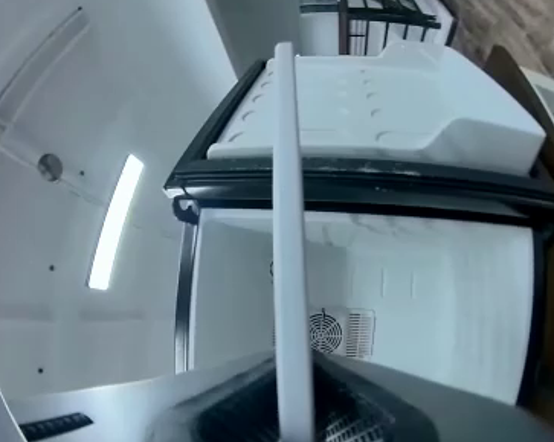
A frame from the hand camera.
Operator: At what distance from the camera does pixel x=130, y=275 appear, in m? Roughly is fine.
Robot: 2.9 m
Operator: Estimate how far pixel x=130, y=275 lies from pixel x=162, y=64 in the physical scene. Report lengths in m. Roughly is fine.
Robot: 2.7 m
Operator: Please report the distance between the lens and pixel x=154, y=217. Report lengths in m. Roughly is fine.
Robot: 3.4 m
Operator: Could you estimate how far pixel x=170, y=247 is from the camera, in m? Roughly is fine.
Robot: 3.7 m
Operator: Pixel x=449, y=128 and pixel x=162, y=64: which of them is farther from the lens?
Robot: pixel x=162, y=64
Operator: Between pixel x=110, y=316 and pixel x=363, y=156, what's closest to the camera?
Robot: pixel x=363, y=156
